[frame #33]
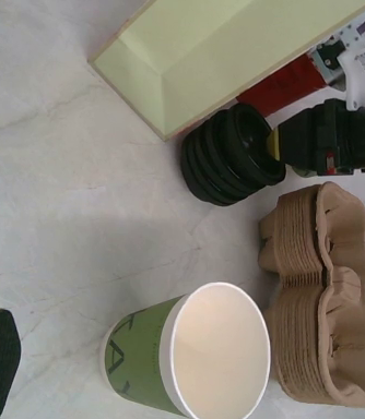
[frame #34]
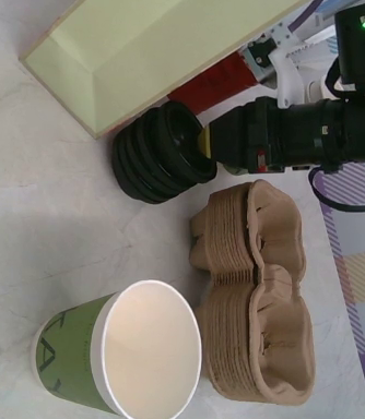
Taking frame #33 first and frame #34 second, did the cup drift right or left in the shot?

Left.

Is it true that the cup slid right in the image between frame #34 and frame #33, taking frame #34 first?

Yes.

